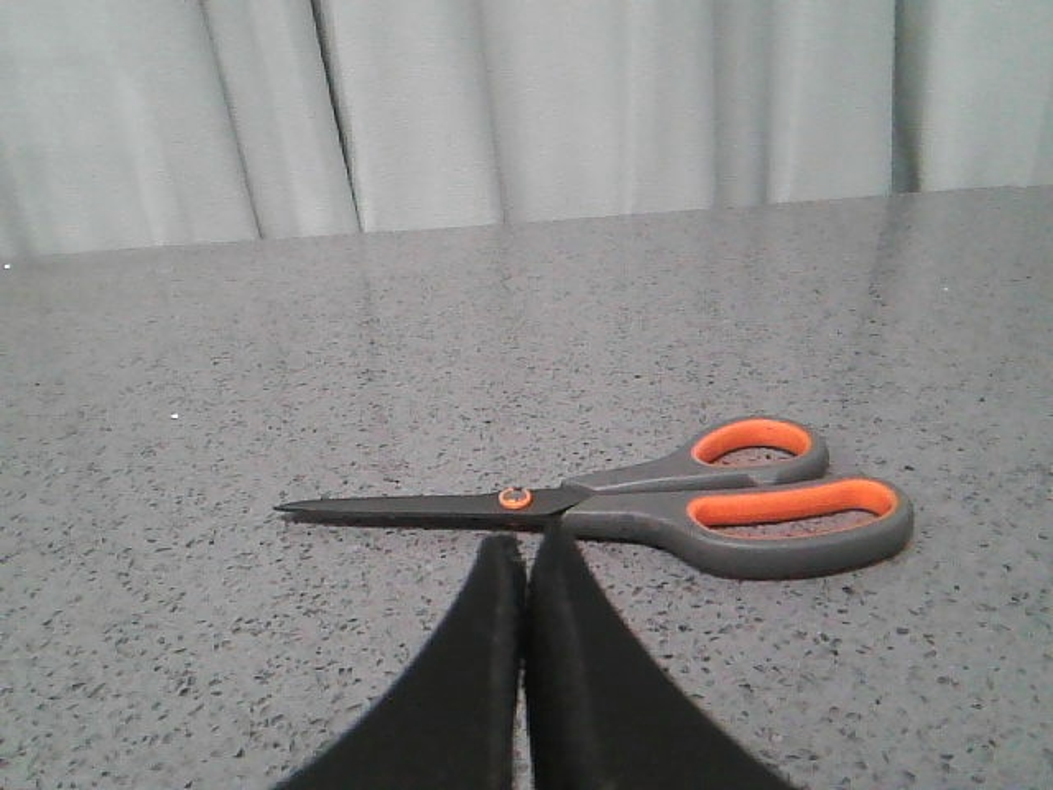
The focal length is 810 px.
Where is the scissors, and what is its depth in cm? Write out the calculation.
Position in the image: (675, 502)
Edge pixels: (359, 497), (907, 497)
Apparent span = 907 - 359 = 548 px
Real span ~ 17.5 cm
Distance from the camera = focal length * real span / apparent span = 810 * 17.5 / 548 = 25.9 cm
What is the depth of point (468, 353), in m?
0.394
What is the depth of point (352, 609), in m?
0.233
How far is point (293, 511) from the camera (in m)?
0.274
